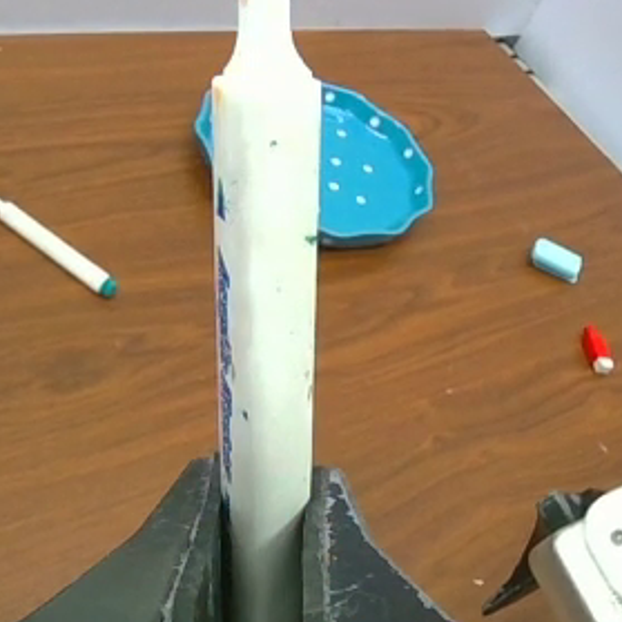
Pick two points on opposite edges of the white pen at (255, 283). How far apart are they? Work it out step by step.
Real size ≈ 1.1 cm
Edge pixels: (219, 283), (315, 283)
Size in pixels = 315 - 219 = 96 px
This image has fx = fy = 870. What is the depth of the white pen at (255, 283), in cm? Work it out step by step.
Distance from the camera = focal length · real size / size in pixels = 870 · 1.1 / 96 = 10.0 cm
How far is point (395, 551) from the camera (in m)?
0.498
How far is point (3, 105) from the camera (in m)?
0.632
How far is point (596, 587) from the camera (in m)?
0.284
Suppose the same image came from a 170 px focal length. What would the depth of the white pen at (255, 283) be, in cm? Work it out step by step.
Distance from the camera = focal length · real size / size in pixels = 170 · 1.1 / 96 = 1.9 cm
